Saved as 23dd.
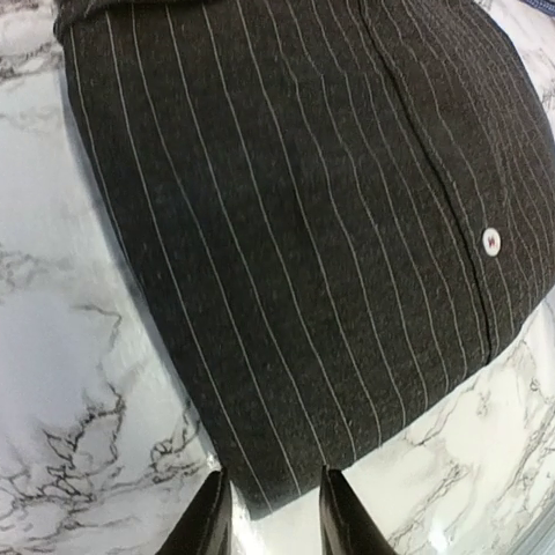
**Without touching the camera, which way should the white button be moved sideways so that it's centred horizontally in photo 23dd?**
Left.

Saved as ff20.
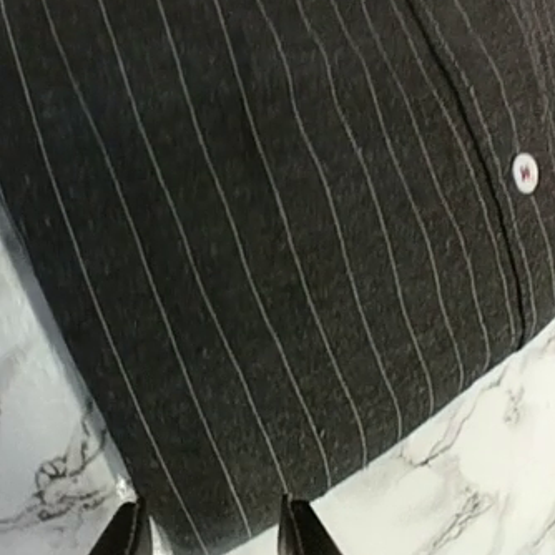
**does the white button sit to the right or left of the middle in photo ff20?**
Right.

